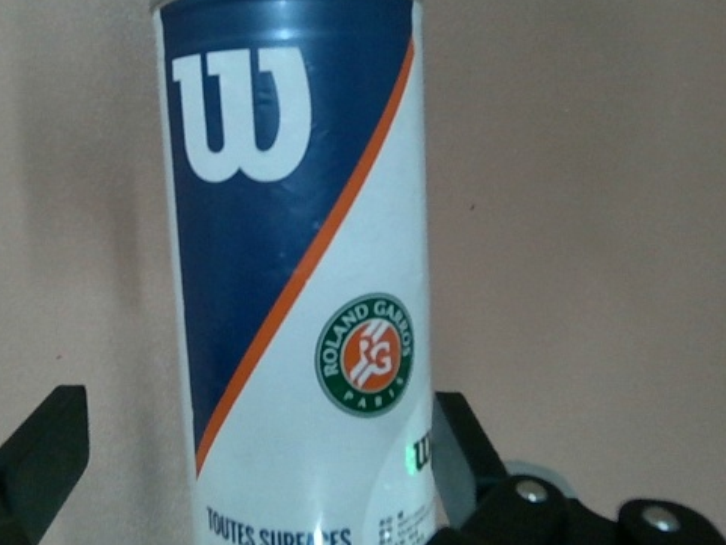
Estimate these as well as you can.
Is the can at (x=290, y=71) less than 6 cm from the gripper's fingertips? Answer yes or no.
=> No
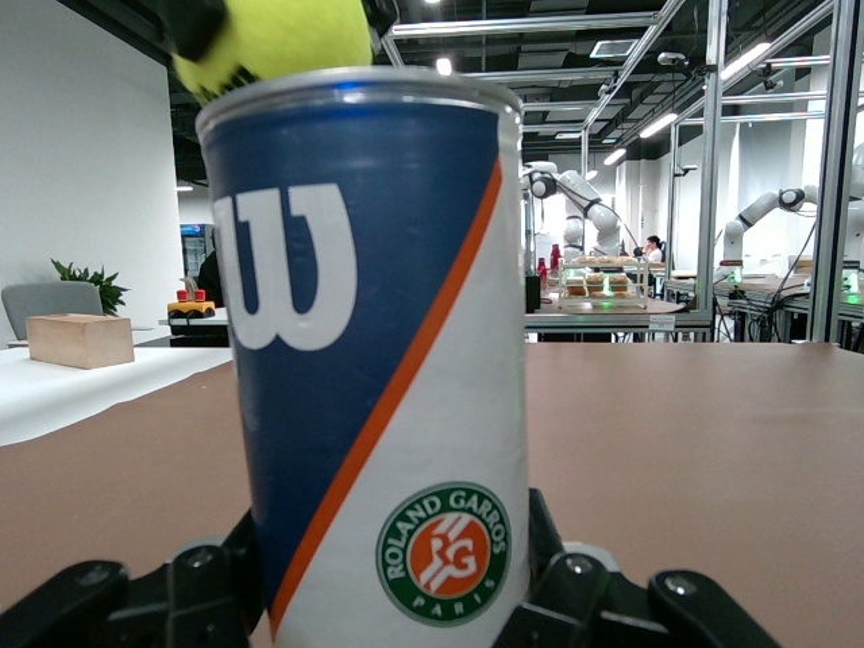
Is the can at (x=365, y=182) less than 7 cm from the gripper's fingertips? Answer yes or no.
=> No
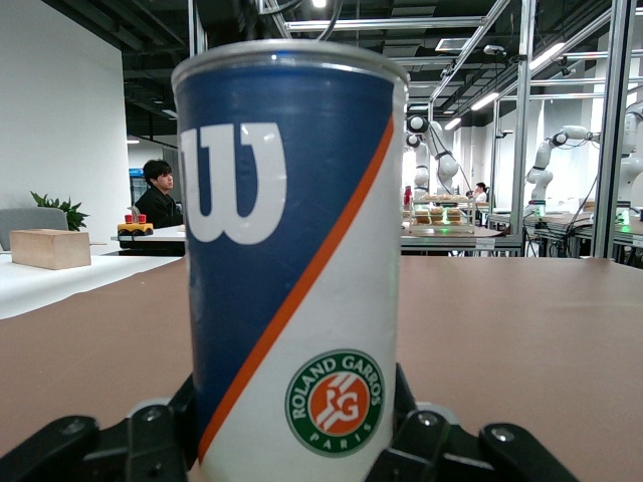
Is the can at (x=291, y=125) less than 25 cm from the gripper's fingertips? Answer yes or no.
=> Yes
